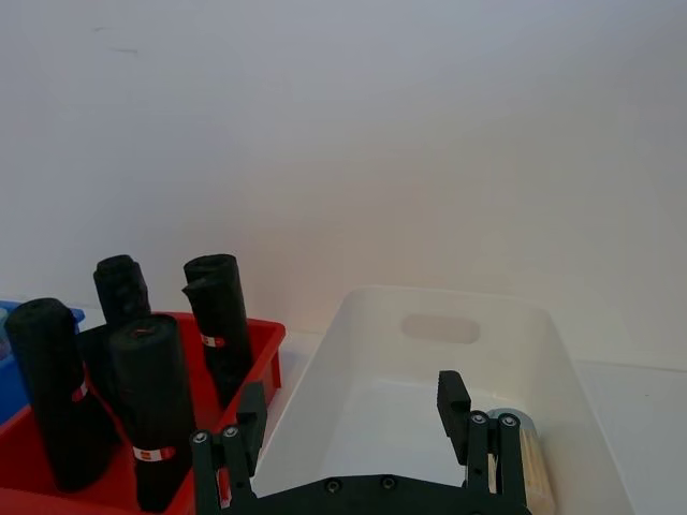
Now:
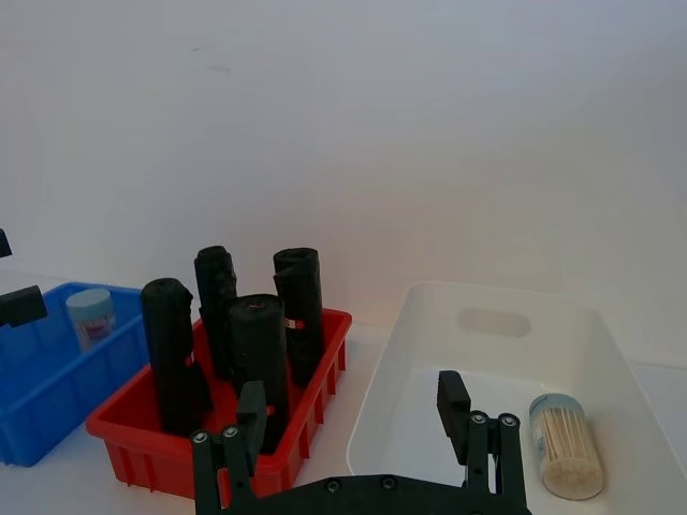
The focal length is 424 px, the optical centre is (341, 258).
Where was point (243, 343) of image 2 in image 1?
[127, 377]
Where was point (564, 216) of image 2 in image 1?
[512, 209]
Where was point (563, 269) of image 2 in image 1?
[513, 267]
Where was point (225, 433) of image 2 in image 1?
on the gripper
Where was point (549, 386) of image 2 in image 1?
[501, 396]
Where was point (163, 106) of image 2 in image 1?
[67, 95]
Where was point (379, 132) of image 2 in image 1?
[309, 121]
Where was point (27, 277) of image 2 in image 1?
out of view
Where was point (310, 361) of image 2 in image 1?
[236, 381]
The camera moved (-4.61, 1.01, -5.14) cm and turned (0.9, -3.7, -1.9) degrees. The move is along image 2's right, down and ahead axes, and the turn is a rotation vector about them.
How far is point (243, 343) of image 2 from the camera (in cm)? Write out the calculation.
In image 1: (127, 377)
Lens distortion: small
Without the rotation = (127, 377) rotated by (-0.9, 3.7, 1.9) degrees = (156, 374)
Disparity in x = 156 - 243 = -87 px
Pixels from centre = 156 - 341 = -185 px
Depth = (focal length * move right - pixels from centre * move ahead) / disparity = (424 * (-4.61) - (-185) * (-5.14)) / (-87) = (-1954.64 - 950.9) / (-87) = -2905.54 / (-87) = 33.4 cm
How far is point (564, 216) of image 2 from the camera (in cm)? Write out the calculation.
In image 1: (512, 209)
Lens distortion: small
Without the rotation = (512, 209) rotated by (-0.9, 3.7, 1.9) degrees = (546, 221)
Disparity in x = 546 - 564 = -18 px
Pixels from centre = 546 - 341 = 205 px
Depth = (focal length * move right - pixels from centre * move ahead) / disparity = (424 * (-4.61) - 205 * (-5.14)) / (-18) = (-1954.64 - (-1053.7)) / (-18) = -900.94 / (-18) = 50.1 cm
